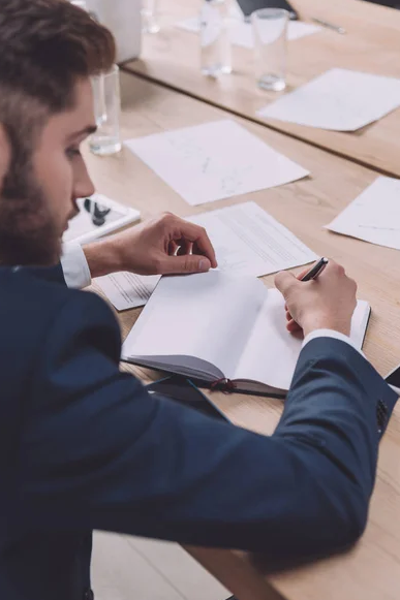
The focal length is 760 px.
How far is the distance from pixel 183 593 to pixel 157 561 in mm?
103

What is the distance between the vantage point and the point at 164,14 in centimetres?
235

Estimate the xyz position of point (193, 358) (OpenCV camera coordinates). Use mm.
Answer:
(-8, 76, 988)

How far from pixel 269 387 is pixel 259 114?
3.02 feet

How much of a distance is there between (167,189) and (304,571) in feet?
2.88

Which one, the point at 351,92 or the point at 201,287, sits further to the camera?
the point at 351,92

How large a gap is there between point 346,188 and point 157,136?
0.46m

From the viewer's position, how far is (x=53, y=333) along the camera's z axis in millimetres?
658

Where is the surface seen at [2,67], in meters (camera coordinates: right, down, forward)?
(-0.18, -0.21, 0.70)

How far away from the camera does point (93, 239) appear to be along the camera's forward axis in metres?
1.32

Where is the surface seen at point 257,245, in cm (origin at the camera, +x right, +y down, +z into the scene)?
(10, -9, 128)

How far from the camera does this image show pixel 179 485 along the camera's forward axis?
692mm

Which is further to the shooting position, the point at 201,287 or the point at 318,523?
the point at 201,287

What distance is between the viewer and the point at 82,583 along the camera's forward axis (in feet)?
3.15

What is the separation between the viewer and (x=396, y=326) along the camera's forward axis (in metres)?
1.09

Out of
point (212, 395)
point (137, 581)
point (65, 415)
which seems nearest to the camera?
point (65, 415)

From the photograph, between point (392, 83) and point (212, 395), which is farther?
point (392, 83)

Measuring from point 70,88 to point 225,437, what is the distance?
37cm

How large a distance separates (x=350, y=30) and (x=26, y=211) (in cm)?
172

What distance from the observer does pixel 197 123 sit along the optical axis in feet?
5.65

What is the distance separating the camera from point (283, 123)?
1.68 m

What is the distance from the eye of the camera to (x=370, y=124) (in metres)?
1.67

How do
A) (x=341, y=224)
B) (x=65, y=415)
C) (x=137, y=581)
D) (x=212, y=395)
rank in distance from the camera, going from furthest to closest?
(x=137, y=581) → (x=341, y=224) → (x=212, y=395) → (x=65, y=415)
